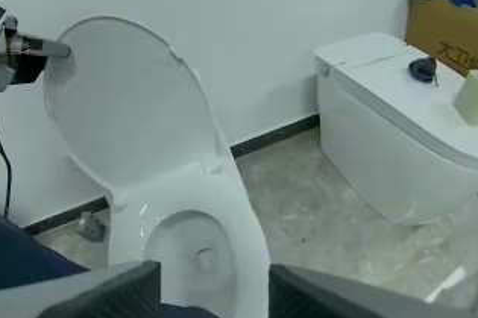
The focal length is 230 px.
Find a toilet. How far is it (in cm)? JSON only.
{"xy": [129, 111], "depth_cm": 53.2}
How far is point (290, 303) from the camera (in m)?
0.084
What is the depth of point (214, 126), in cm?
61.7
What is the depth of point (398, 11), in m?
0.863
